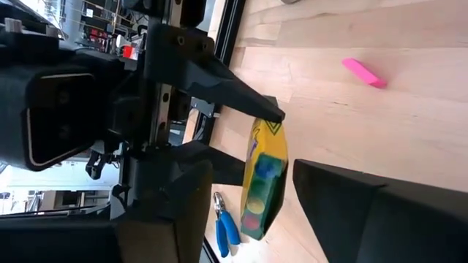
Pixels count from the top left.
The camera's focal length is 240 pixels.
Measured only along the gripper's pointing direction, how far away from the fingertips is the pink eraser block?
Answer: 20.1cm
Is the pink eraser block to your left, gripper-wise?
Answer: no
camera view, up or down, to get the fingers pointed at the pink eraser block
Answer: up
